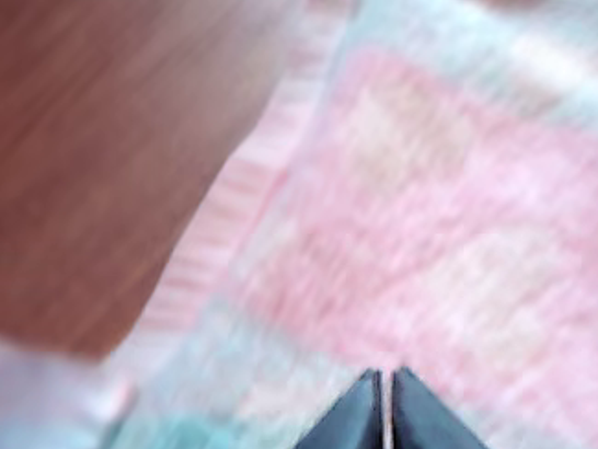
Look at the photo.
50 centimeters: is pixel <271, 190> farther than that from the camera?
No.
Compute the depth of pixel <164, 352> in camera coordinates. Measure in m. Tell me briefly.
The camera is separated from pixel <164, 352> by 0.180 meters.
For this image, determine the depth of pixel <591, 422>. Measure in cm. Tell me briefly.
Seen from the camera, pixel <591, 422> lies at a depth of 16.5 centimeters.
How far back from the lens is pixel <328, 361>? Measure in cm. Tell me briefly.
Measured from the camera, pixel <328, 361> is 17.1 centimeters away.
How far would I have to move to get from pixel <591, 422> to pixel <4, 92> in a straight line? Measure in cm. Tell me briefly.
The distance from pixel <591, 422> to pixel <4, 92> is 16.6 centimeters.
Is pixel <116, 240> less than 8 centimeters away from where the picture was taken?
No.
